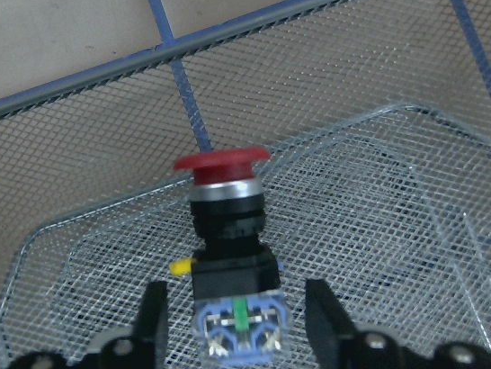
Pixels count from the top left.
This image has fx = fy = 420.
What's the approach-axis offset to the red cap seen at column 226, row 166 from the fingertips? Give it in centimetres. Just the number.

5.3

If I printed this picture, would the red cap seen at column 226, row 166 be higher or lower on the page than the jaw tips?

higher

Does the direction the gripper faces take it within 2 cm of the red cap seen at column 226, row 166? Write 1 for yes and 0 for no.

0

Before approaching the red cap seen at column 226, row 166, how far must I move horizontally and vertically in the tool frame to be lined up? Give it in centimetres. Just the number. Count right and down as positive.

(-0.2, -4.6)

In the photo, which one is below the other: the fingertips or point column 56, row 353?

point column 56, row 353

